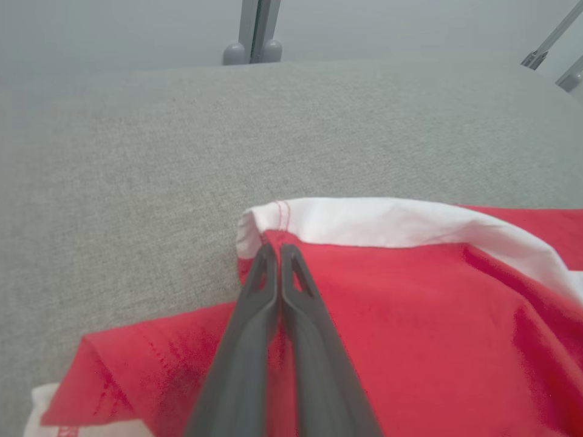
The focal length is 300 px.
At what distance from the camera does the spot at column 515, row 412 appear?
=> Approximately 11.8cm
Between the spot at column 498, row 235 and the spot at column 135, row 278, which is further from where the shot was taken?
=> The spot at column 498, row 235
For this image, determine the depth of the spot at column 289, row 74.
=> Approximately 26.6cm
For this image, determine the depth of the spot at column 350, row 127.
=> Approximately 22.9cm
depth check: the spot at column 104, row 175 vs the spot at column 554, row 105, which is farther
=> The spot at column 554, row 105
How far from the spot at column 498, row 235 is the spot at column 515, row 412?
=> Approximately 8.2cm
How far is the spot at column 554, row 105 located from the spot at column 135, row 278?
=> Approximately 49.7cm
